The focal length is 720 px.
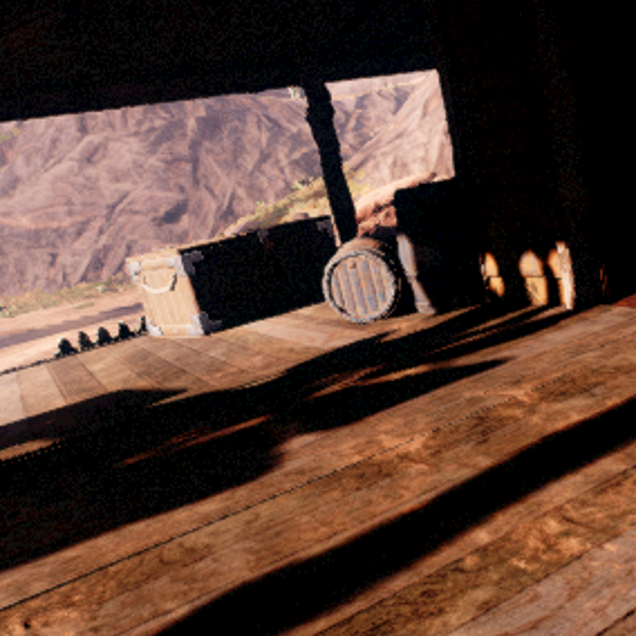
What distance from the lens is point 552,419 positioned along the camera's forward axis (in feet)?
9.11

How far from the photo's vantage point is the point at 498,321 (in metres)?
4.86

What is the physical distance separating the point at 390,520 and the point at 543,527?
0.53 metres

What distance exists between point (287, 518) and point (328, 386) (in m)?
1.74

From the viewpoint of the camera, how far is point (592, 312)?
4392mm

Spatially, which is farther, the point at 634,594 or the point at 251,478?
the point at 251,478

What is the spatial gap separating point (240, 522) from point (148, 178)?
3724cm

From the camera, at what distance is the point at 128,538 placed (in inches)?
109

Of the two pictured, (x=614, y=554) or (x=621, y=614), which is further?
(x=614, y=554)

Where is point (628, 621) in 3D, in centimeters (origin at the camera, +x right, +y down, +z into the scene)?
(71, 70, 149)

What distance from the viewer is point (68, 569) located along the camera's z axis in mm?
2623

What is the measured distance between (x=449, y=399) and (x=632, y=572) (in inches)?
70.9

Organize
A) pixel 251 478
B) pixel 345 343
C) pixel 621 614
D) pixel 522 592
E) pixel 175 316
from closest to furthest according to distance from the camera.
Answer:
pixel 621 614 → pixel 522 592 → pixel 251 478 → pixel 345 343 → pixel 175 316

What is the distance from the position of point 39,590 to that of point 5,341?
2055cm

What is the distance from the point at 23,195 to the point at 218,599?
4063 centimetres

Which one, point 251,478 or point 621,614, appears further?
point 251,478

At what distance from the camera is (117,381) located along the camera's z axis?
604 cm

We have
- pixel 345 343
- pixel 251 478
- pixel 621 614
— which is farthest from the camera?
pixel 345 343

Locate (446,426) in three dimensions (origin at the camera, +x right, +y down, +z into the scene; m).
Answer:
(0.57, 0.48, 3.03)

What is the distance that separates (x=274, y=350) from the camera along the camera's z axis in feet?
18.9

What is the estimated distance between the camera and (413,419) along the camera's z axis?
10.8 ft

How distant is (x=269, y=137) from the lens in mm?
42383

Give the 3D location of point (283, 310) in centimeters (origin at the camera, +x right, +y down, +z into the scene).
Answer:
(-31, -5, 794)
